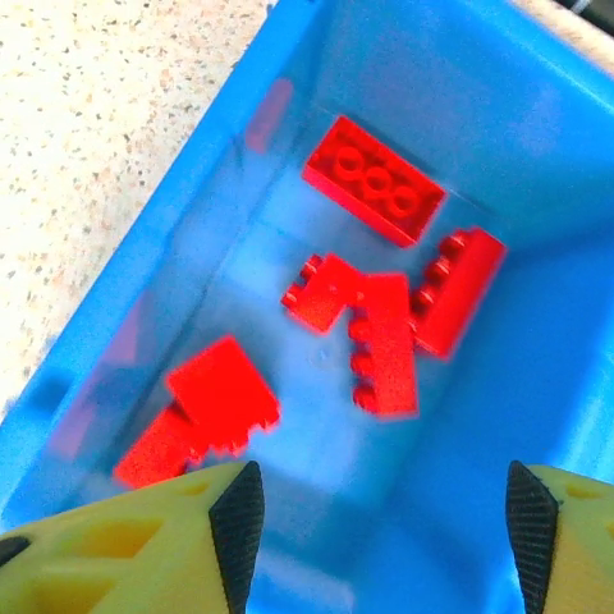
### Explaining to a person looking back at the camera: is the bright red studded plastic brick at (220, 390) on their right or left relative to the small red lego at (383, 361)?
right

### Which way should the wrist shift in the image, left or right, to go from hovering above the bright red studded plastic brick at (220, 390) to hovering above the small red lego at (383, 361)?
right

